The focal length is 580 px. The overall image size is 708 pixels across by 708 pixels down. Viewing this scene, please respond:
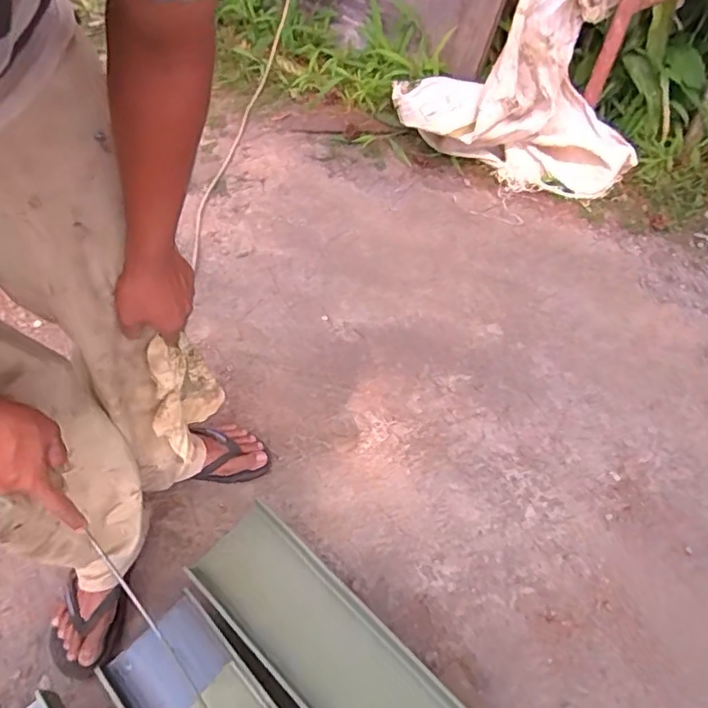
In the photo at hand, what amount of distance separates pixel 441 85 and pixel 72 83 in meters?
1.187

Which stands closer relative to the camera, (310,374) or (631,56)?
(310,374)

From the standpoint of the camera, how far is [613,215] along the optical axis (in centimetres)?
160.0

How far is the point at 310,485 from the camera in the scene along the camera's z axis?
108.7 centimetres

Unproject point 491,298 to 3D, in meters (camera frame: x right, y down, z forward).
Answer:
(0.319, -0.131, 1.368)

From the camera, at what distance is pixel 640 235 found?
1546 mm

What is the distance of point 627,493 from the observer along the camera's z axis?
1.144 metres

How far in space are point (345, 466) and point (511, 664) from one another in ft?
1.362

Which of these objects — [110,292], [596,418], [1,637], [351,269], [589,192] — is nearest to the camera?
[110,292]

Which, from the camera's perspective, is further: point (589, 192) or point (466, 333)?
point (589, 192)

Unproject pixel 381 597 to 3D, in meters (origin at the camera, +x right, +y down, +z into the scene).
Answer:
(0.045, 0.407, 1.005)

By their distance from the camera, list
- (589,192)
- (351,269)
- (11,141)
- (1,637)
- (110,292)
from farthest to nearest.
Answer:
(589,192)
(351,269)
(1,637)
(110,292)
(11,141)

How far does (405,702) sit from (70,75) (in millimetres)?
863

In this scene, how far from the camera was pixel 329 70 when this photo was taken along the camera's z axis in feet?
5.859

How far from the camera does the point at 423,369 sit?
1266mm

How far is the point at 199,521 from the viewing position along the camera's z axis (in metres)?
1.047

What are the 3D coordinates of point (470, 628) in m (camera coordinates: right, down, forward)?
(0.191, 0.450, 0.996)

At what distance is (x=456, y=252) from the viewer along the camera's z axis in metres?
1.453

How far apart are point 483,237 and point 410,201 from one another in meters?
0.221

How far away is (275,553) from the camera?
3.037 feet

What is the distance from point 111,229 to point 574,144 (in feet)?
4.569

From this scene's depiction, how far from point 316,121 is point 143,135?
4.466ft

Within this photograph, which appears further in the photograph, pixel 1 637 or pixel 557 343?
pixel 557 343
